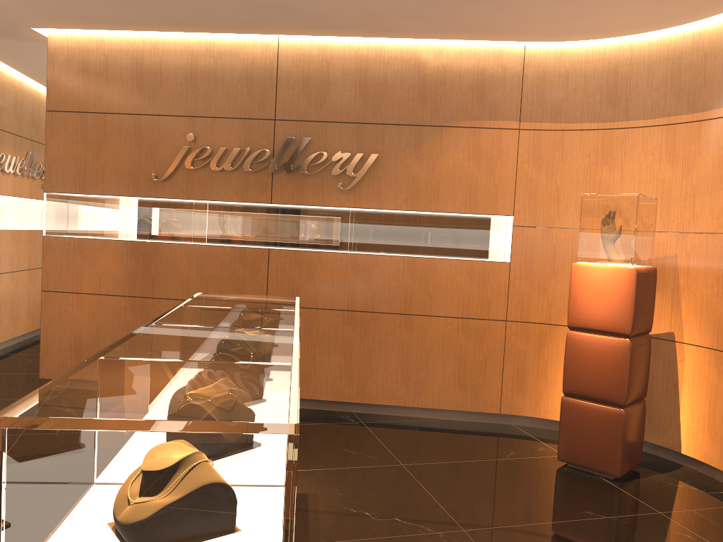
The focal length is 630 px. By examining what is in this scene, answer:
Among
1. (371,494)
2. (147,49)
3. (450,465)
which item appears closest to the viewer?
(371,494)

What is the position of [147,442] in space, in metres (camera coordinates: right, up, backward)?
(-0.43, -0.34, -1.25)

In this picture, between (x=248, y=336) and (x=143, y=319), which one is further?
(x=143, y=319)

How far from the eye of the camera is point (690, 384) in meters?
4.67

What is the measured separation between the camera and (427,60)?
543cm

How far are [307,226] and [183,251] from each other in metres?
1.17

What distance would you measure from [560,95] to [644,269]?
5.88 ft

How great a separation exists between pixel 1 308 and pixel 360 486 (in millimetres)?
5532

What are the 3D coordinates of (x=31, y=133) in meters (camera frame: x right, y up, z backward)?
(-4.22, 1.76, -8.01)

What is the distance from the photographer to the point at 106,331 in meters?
5.82

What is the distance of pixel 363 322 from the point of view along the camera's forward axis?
5602mm

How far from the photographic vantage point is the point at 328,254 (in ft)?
18.4

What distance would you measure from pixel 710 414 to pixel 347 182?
3.37m

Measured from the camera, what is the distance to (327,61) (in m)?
5.51

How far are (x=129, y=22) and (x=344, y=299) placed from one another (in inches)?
118

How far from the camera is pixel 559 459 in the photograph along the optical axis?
15.1 feet

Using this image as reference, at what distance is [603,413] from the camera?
4.38 metres

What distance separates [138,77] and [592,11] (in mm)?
3859

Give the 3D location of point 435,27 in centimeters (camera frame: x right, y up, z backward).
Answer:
(60, 195, -502)

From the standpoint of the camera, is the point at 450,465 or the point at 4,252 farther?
the point at 4,252

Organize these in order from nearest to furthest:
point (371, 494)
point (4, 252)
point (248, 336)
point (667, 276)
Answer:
point (248, 336) → point (371, 494) → point (667, 276) → point (4, 252)

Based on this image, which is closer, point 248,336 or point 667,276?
point 248,336

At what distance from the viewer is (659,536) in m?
3.56
